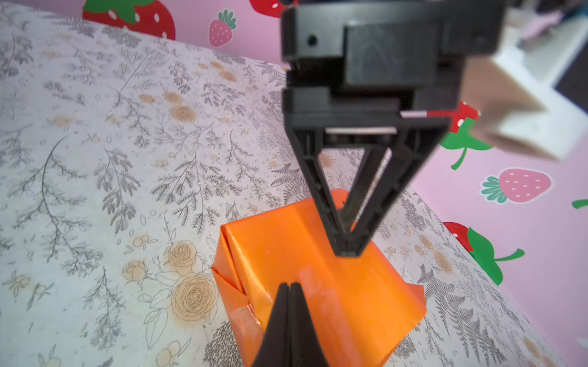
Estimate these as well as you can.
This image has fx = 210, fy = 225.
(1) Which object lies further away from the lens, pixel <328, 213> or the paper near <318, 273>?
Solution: the paper near <318, 273>
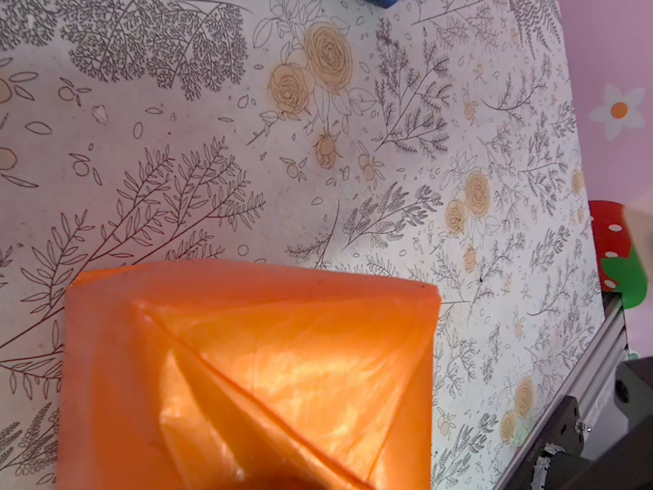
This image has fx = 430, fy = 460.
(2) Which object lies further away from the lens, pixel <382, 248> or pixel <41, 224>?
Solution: pixel <382, 248>
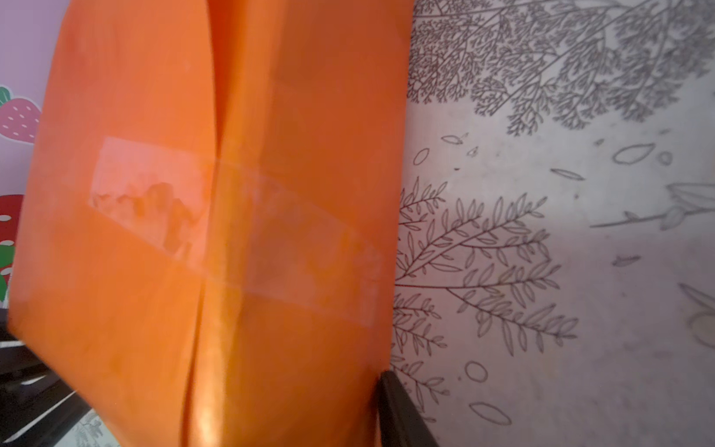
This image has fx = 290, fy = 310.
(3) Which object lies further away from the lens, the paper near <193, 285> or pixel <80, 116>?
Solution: pixel <80, 116>
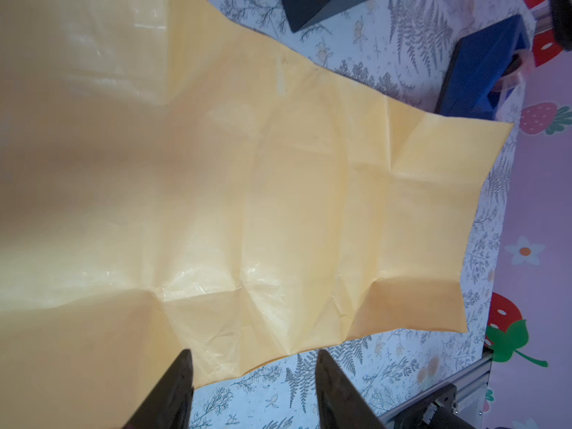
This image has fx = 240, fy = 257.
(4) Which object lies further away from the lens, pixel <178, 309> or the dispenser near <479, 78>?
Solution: the dispenser near <479, 78>
